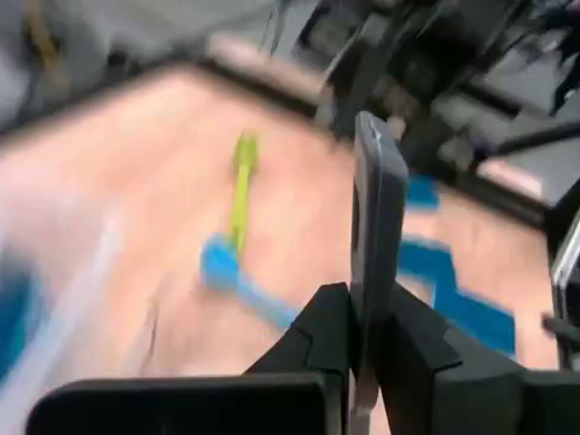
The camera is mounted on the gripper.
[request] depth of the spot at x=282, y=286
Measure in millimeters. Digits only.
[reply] 443
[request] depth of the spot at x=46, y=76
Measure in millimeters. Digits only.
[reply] 1675
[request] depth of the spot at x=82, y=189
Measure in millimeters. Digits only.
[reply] 483
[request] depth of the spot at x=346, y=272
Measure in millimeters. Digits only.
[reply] 476
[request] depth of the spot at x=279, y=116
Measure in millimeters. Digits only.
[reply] 693
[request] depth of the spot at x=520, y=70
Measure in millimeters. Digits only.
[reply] 986
